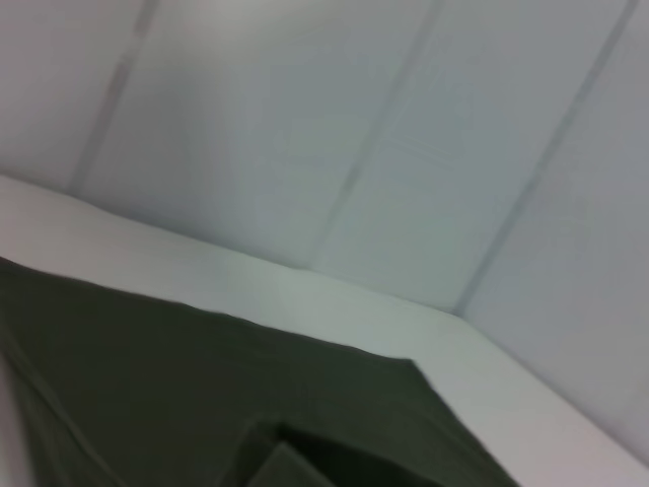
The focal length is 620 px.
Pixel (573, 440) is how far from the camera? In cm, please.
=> 86 cm from the camera.
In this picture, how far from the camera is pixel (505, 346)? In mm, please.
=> It's 1153 mm away.
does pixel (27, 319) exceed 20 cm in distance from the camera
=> yes
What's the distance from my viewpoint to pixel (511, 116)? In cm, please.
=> Estimated at 111 cm.
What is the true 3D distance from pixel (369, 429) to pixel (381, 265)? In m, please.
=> That's roughly 0.55 m.
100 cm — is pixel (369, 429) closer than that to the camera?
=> yes
